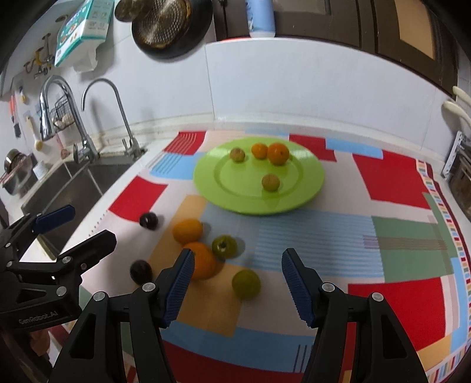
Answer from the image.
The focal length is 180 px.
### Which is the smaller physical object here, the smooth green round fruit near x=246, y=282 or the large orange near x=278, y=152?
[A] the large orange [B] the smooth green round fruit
[B]

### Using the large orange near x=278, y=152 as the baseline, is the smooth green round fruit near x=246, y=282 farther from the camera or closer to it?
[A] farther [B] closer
[B]

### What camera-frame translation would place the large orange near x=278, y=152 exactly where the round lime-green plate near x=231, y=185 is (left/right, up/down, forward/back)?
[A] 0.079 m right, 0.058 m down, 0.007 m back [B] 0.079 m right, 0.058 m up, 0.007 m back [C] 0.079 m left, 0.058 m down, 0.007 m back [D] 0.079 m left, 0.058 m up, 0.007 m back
[C]

